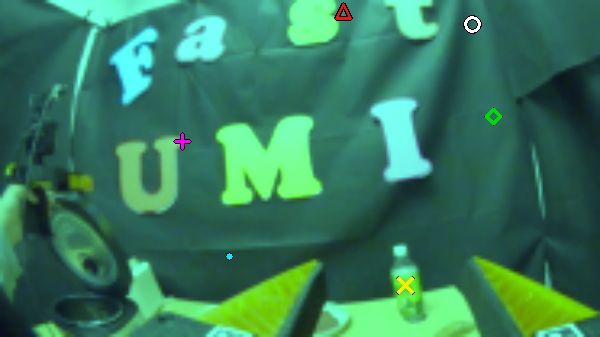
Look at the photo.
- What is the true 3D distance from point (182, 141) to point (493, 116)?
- ~109.3 cm
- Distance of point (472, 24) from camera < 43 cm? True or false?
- false
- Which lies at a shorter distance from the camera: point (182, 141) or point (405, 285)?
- point (405, 285)
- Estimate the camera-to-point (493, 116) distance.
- ~79.6 cm
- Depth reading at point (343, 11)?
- ~97.5 cm
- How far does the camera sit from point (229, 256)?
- ~95.4 cm
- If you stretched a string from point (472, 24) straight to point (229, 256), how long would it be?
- ~129.3 cm
